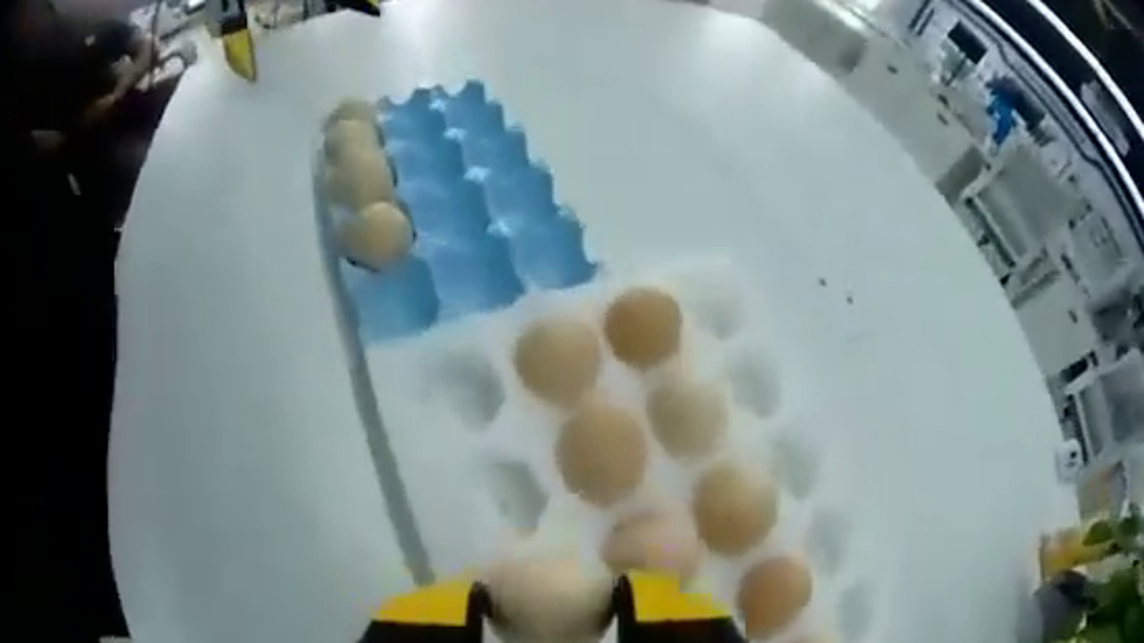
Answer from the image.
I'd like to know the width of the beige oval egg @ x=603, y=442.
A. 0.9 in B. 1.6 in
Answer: B. 1.6 in
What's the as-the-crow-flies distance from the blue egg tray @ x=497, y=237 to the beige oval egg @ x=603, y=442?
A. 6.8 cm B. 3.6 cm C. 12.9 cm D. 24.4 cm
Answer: C. 12.9 cm
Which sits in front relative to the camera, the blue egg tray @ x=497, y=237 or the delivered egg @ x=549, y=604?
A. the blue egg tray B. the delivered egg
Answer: B. the delivered egg
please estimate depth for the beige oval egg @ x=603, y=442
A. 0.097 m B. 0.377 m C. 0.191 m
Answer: C. 0.191 m
